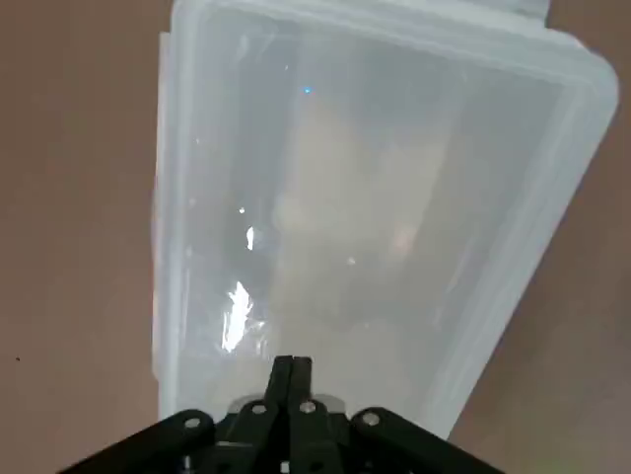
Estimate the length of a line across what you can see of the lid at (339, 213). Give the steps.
Real span ≈ 29.1 cm
Opposite edges: (154, 206), (558, 222)
Span in pixels = √((558 - 154)² + (222 - 206)²) = 404 px
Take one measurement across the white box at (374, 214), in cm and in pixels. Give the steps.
Real span ≈ 29.1 cm
Opposite edges: (154, 206), (558, 222)
Span in pixels = √((558 - 154)² + (222 - 206)²) = 404 px
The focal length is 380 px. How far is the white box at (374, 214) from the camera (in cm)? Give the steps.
Depth = focal length · real span / span in pixels = 380 · 29.1 / 404 = 27.4 cm
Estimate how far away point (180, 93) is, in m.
0.23
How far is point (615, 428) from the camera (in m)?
0.35
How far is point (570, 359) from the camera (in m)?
0.32
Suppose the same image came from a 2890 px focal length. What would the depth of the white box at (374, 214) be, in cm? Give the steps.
Depth = focal length · real span / span in pixels = 2890 · 29.1 / 404 = 208.2 cm
